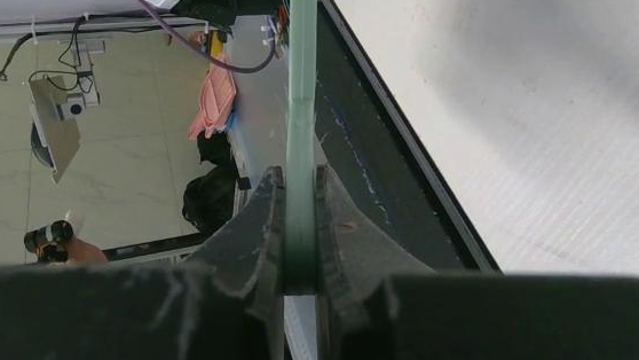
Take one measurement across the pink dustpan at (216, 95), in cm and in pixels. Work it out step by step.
Physical size ≈ 14.2 cm
Opposite edges: (205, 132), (225, 70)
Apparent size = √((225 - 205)² + (132 - 70)²) = 65 px
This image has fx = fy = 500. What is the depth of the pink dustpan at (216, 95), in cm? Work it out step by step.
Distance from the camera = focal length × physical size / apparent size = 500 × 14.2 / 65 = 109.2 cm
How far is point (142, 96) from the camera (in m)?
3.362
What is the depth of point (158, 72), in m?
3.523
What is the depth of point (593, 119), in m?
0.234
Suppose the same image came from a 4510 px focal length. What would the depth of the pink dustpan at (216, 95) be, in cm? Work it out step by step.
Distance from the camera = focal length × physical size / apparent size = 4510 × 14.2 / 65 = 985.3 cm
